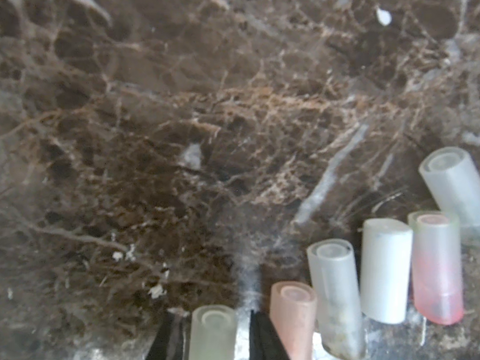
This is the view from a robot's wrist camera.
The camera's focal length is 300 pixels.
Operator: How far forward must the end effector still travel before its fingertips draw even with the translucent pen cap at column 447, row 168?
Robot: 30 mm
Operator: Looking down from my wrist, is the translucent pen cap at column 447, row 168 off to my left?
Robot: no
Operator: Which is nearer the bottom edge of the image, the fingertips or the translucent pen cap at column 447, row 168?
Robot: the fingertips
